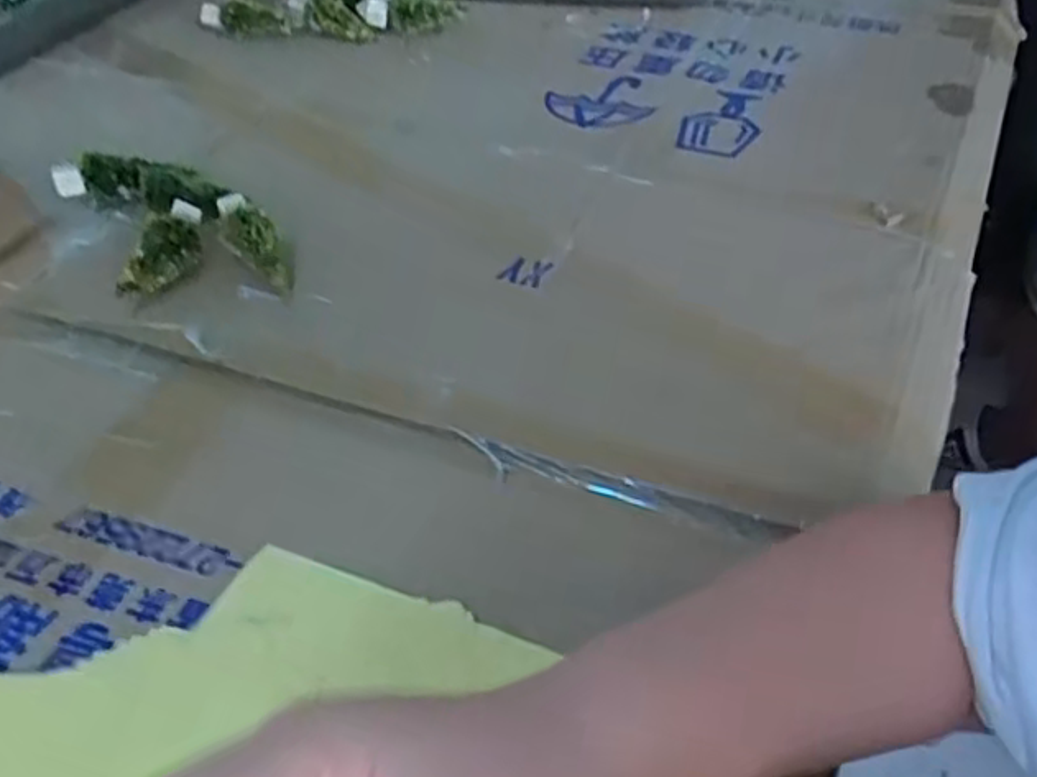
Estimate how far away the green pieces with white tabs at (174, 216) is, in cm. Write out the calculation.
Edge pixels: (53, 169), (293, 284)
True span ≈ 15.9 cm
Apparent span = √((293 - 53)² + (284 - 169)²) = 266 px
Focal length ≈ 970 px
Depth = focal length · true span / apparent span = 970 · 15.9 / 266 = 58.0 cm
